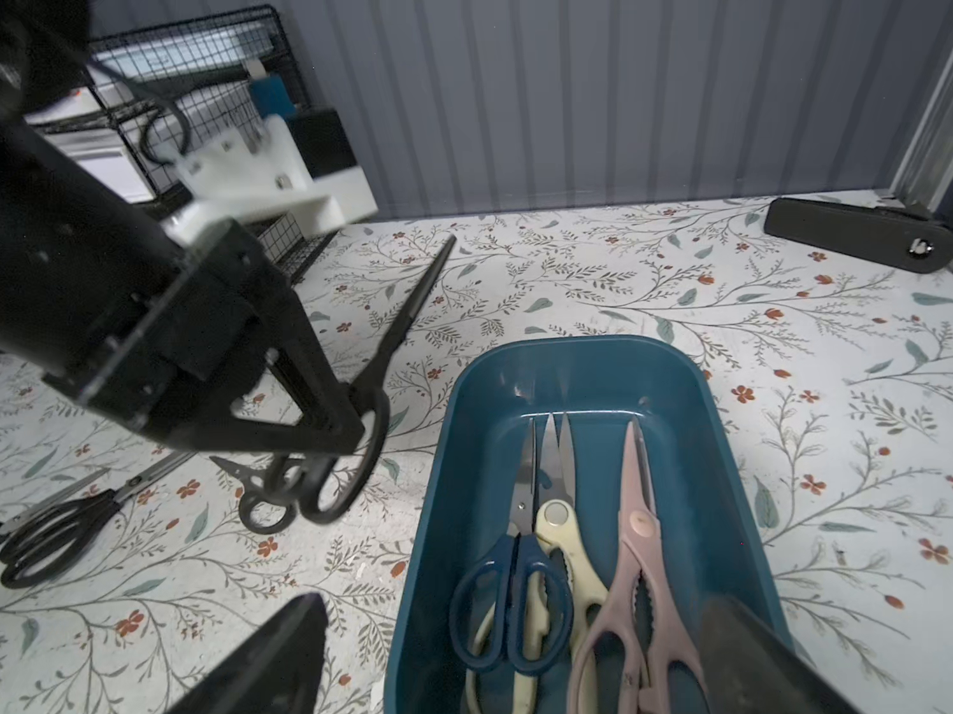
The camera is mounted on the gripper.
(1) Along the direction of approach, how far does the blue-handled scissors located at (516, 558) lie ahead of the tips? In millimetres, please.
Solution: About 123 millimetres along the axis.
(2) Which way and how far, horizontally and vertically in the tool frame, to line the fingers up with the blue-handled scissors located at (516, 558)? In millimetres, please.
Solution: You'd move 2 millimetres left and 121 millimetres down.
